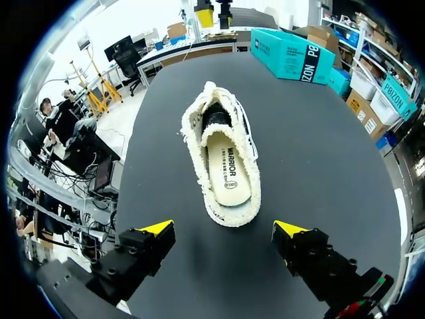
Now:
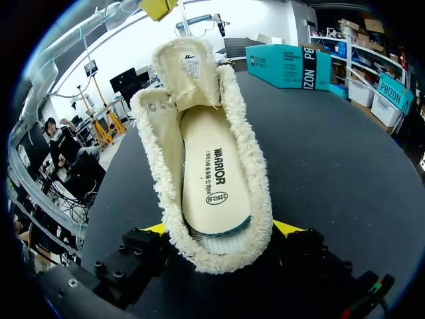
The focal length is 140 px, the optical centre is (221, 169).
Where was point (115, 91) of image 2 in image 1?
[110, 60]
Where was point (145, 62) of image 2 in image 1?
[142, 30]
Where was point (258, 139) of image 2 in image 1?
[254, 133]
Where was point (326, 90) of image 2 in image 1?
[323, 84]
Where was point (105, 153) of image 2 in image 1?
[101, 122]
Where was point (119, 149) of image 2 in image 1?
[134, 130]
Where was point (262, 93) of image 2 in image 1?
[262, 82]
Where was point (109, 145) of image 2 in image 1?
[104, 114]
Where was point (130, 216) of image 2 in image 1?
[162, 189]
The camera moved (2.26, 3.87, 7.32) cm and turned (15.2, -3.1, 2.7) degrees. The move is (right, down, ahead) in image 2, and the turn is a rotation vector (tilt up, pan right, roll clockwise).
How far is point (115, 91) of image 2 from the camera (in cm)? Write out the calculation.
Match in image 1: (110, 60)
Lens distortion: too large to triangulate
Depth: about 168.9 cm
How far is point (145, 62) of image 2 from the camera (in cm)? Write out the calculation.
Match in image 1: (142, 30)
Lens distortion: too large to triangulate
Depth: about 205.0 cm
